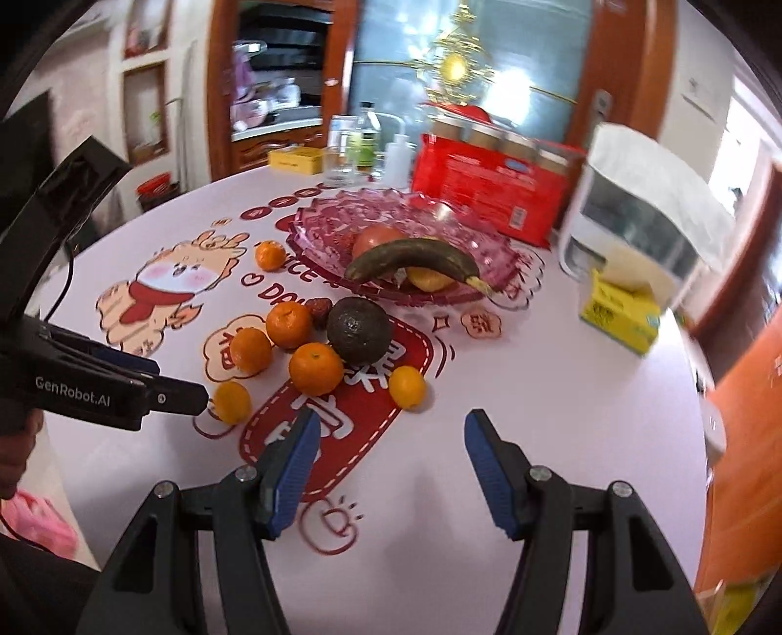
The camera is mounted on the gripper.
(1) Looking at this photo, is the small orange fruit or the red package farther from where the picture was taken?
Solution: red package
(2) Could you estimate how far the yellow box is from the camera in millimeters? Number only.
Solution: 332
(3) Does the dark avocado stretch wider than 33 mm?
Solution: yes
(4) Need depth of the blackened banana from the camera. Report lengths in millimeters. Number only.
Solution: 294
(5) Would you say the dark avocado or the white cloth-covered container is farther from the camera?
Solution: white cloth-covered container
